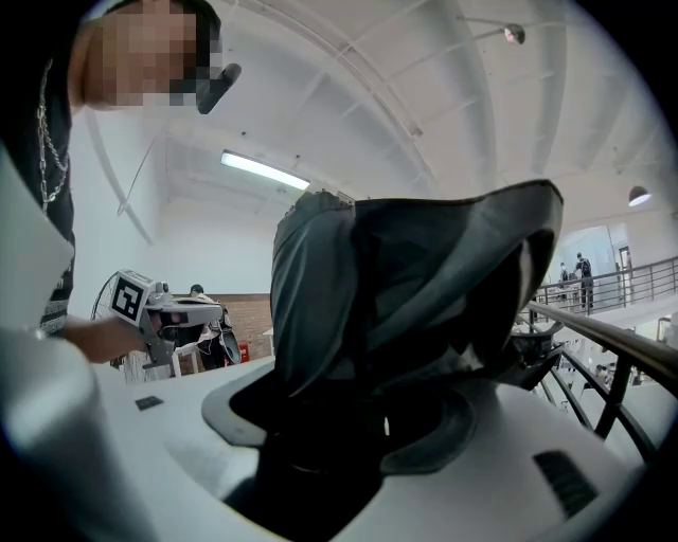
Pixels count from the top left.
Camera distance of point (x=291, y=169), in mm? 2044 mm
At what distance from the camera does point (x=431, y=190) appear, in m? 2.859 m
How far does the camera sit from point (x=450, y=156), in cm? 201.2 cm
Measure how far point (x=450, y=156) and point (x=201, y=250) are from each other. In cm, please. 422.3 cm
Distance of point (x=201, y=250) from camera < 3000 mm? Yes
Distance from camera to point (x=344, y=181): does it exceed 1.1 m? Yes
